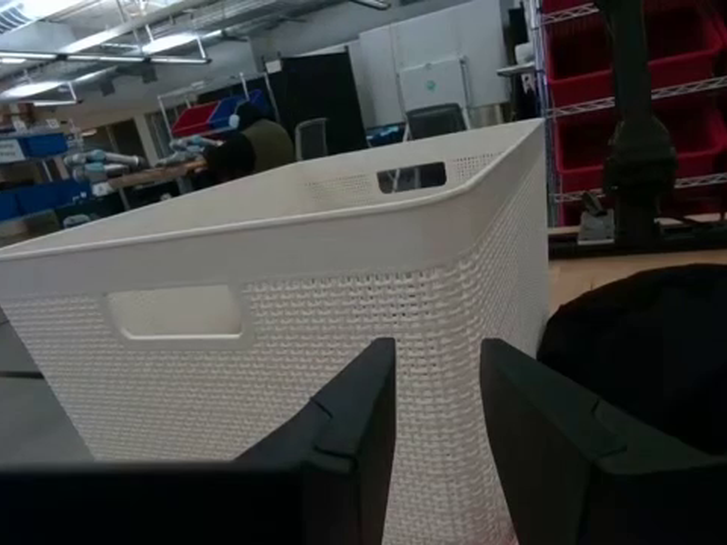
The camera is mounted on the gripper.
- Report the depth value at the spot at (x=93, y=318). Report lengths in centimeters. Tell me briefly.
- 22.8 cm from the camera.
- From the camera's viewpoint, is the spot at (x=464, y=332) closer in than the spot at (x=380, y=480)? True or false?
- false
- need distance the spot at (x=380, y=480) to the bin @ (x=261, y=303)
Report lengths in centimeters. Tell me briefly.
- Around 11.9 cm, point to point.
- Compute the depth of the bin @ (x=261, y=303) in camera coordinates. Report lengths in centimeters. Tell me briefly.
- The bin @ (x=261, y=303) sits about 18.4 cm away.
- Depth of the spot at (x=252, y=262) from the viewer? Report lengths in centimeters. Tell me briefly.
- About 17.7 cm from the camera.
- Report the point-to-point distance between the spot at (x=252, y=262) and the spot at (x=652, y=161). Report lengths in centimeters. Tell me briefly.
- ~62.2 cm
